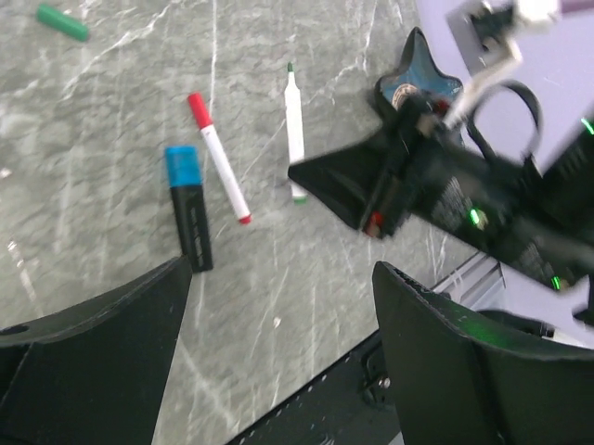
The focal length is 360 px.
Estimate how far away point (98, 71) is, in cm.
27.6
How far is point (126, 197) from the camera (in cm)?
27.9
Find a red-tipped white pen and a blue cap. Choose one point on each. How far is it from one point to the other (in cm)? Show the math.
Red-tipped white pen: at (195, 99), depth ≈ 31.4 cm
Blue cap: at (182, 158), depth ≈ 29.4 cm
Difference in the image plane ≈ 5.5 cm
Depth difference = 31.4 - 29.4 = 2.0 cm
Distance = sqrt(difference in the image plane^2 + depth difference^2) = sqrt(5.5^2 + 2.0^2) = 5.9 cm
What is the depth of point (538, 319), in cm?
63.6
